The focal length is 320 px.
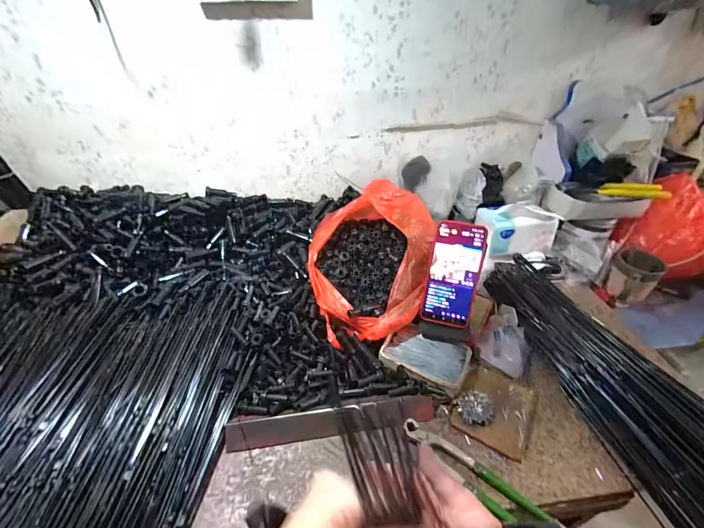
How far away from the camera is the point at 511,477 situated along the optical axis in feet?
1.34

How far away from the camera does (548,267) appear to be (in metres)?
0.71

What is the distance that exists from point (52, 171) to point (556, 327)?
1.04 metres

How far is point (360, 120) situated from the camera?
722 millimetres

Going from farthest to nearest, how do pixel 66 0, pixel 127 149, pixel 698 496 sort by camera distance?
pixel 127 149
pixel 66 0
pixel 698 496

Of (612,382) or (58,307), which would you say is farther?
(58,307)

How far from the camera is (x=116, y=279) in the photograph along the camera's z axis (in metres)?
0.62

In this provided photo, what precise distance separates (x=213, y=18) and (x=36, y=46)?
0.30 metres

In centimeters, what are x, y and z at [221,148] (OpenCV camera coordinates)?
(-29.1, -25.8, 72.2)

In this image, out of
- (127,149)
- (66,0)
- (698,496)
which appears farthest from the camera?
(127,149)

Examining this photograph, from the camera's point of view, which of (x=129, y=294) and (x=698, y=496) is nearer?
(x=698, y=496)

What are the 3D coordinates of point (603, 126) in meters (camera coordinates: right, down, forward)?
(0.640, -0.349, 0.823)

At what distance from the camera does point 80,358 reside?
0.51 metres

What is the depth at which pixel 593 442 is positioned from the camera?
0.44 metres

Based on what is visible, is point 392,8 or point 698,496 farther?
point 392,8

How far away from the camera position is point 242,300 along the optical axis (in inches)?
22.43

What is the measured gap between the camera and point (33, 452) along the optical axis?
0.41 m

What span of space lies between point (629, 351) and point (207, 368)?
0.64 m

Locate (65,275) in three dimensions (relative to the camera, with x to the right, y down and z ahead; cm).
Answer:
(-53.3, 2.2, 60.2)

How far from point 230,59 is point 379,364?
2.054 ft

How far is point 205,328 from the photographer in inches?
20.68

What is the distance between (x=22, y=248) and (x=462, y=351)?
82.9 cm

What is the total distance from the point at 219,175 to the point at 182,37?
26.7 cm
